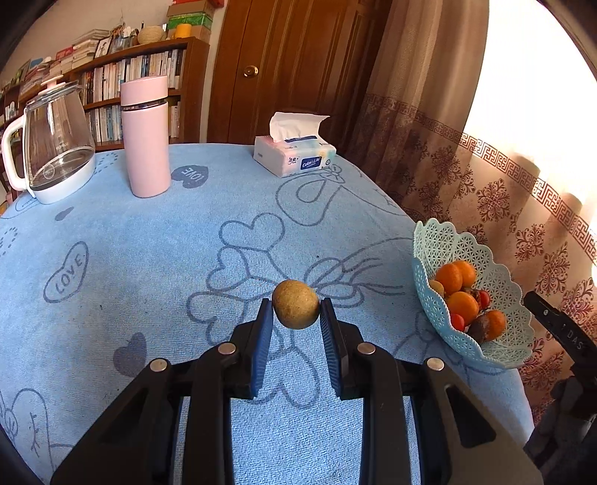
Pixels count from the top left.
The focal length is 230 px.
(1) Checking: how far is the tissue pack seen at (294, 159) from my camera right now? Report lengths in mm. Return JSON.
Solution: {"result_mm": 355}
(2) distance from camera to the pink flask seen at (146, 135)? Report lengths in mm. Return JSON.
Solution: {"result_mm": 211}
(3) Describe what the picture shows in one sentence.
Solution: A black two-fingered gripper holds a small round tan object over a table with a blue cloth, on which there are a glass kettle, a flask, a tissue box and a basket of fruit.
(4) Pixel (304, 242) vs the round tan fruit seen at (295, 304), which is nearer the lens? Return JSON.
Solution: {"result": "round tan fruit seen at (295, 304)"}
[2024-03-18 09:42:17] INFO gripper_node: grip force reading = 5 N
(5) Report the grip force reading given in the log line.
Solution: 5 N
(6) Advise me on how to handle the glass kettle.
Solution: Hold it by its handle and keep it upright, since the glass could break and any liquid inside could spill.
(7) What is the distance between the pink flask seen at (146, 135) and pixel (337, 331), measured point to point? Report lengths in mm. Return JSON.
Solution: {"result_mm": 288}
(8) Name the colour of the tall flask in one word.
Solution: Pink
